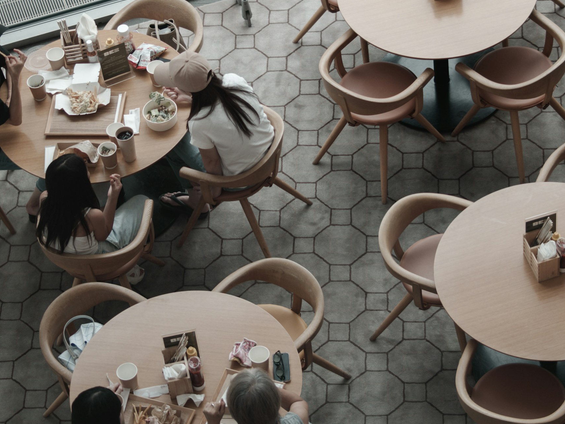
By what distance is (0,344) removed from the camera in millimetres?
6902

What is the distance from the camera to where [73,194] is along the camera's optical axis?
5965mm

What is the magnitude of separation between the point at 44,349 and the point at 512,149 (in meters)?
3.12

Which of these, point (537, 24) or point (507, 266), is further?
point (537, 24)

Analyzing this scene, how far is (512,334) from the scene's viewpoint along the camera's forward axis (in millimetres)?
5337

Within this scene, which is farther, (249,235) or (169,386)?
(249,235)

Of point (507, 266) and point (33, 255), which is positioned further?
point (33, 255)

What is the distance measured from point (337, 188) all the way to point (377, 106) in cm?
76

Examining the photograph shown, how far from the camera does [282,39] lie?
805cm

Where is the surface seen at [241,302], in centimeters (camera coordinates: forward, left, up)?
(576, 19, -44)

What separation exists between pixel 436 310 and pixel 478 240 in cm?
96

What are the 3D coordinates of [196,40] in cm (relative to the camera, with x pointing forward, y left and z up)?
(716, 52, 105)

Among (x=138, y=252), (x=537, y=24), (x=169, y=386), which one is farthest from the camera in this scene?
(x=537, y=24)

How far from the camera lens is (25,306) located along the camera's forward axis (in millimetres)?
7035

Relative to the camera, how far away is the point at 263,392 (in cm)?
459

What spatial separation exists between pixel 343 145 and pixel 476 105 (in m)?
0.97

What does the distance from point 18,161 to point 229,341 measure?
1808mm

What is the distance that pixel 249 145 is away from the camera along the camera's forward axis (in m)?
6.39

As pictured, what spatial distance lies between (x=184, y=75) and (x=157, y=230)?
129 centimetres

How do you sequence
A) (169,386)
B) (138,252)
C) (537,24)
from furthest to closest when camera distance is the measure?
(537,24) > (138,252) > (169,386)

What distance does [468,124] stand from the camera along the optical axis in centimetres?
733

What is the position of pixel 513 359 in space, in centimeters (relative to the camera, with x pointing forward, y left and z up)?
(633, -127, -81)

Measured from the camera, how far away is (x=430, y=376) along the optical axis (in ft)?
20.8
